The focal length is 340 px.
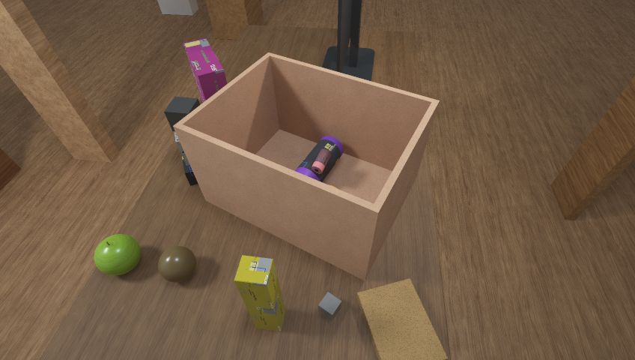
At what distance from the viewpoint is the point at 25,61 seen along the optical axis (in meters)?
1.463

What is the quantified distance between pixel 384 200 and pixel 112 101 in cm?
243.8

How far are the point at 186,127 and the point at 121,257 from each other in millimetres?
266

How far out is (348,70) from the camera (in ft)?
3.638

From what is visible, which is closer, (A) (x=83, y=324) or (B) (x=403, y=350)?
(B) (x=403, y=350)

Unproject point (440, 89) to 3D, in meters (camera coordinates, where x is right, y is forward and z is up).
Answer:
(0.854, 2.331, 0.626)

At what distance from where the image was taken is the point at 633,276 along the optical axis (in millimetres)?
1412

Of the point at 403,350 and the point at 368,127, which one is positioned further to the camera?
the point at 368,127

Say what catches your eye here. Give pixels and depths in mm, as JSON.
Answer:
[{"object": "battery", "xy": [321, 160], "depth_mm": 727}, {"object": "monitor", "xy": [365, 54], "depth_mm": 1178}, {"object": "box", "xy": [260, 292], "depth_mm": 458}, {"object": "cube", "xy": [329, 306], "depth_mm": 579}]

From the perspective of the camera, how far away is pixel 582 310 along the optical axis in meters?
1.323

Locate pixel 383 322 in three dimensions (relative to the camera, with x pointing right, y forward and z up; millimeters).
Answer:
(111, 567, -241)

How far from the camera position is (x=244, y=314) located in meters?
0.601

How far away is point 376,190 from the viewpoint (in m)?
0.779

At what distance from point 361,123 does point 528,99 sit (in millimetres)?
2007

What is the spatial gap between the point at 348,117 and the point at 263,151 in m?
0.245

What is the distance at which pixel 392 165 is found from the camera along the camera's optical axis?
2.641 feet

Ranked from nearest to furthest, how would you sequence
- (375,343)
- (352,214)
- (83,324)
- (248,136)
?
1. (352,214)
2. (375,343)
3. (83,324)
4. (248,136)

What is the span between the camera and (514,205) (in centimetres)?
166.5
